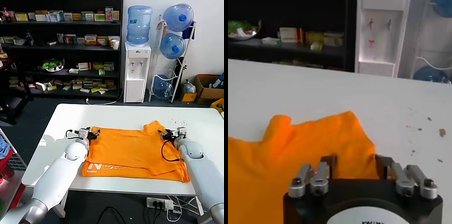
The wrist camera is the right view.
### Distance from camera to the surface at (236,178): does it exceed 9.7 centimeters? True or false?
true

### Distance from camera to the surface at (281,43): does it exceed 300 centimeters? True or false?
false

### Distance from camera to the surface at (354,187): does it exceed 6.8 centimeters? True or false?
true

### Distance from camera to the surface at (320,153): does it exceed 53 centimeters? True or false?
false

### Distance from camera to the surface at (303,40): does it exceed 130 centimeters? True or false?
true

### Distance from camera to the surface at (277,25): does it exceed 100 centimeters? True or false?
true

